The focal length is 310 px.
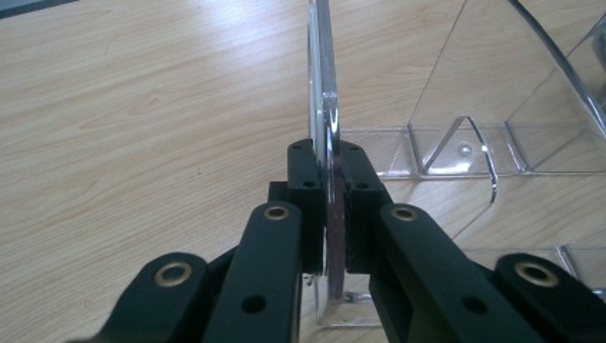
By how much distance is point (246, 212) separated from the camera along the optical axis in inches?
8.49

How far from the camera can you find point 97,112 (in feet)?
0.871

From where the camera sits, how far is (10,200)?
0.731 ft

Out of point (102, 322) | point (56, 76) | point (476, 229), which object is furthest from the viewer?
point (56, 76)

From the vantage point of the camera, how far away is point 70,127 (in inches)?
10.11

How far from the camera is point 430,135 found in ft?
0.809

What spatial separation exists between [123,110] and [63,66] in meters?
0.095

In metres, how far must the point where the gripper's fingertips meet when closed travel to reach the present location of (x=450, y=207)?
0.148

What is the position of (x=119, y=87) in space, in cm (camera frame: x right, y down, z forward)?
(-16.7, -7.6, 28.0)

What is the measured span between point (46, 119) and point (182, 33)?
147 mm

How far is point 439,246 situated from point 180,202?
19.4 cm

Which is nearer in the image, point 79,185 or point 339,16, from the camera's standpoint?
point 79,185

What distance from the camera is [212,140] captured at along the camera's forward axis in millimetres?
248

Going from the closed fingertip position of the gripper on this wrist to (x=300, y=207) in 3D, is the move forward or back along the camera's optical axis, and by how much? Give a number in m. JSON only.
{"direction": "back", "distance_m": 0.023}

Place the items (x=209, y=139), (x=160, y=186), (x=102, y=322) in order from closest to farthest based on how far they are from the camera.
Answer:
1. (x=102, y=322)
2. (x=160, y=186)
3. (x=209, y=139)

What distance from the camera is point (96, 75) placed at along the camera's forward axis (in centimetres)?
28.9

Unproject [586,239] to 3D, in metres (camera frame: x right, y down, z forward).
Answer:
(0.186, 0.044, 0.202)

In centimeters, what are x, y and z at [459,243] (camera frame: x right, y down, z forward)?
(10.2, 4.7, 20.2)

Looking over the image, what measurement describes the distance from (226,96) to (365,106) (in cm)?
12.1

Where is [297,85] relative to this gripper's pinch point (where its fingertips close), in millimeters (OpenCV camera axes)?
(-9, -73, 170)

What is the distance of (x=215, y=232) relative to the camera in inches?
8.21

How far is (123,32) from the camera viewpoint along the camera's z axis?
32.2 cm

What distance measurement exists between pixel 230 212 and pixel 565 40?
0.361 metres

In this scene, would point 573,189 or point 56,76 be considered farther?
point 56,76

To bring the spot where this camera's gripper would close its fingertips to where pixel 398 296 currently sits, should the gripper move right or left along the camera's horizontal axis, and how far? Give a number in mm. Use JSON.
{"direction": "right", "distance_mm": 17}

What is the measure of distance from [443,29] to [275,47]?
0.174m

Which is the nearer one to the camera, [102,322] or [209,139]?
[102,322]
